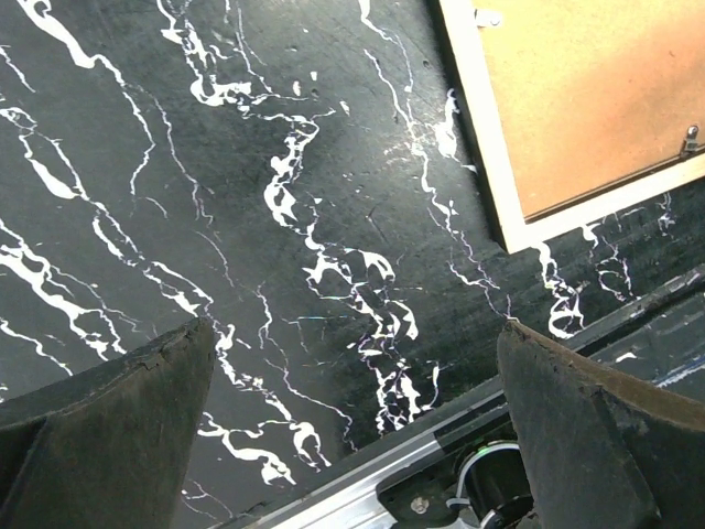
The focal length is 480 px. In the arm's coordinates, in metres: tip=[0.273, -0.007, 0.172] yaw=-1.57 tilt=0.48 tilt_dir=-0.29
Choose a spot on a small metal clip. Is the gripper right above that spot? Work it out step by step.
Small metal clip: at (690, 146)
Where the gripper would land: (319, 194)
Gap right in the image ≈ 0.234 m
Gap up in the image ≈ 0.028 m
Image right, in the arm's axes = (cos(yaw), sin(yaw)) = (cos(-1.57), sin(-1.57)) = (0.001, -1.000)
Image up, in the arm's axes = (-sin(yaw), cos(yaw)) = (1.000, 0.001)
Move = gap right * image right + gap up * image up = 0.234 * (0.001, -1.000) + 0.028 * (1.000, 0.001) = (0.028, -0.234) m
Target = tip + move = (0.273, -0.007) + (0.028, -0.234) = (0.301, -0.241) m
Length of the move = sqrt(0.028^2 + (-0.234)^2) = 0.236 m
Lined up (within 0.02 m)? 0.236 >= 0.02, so no
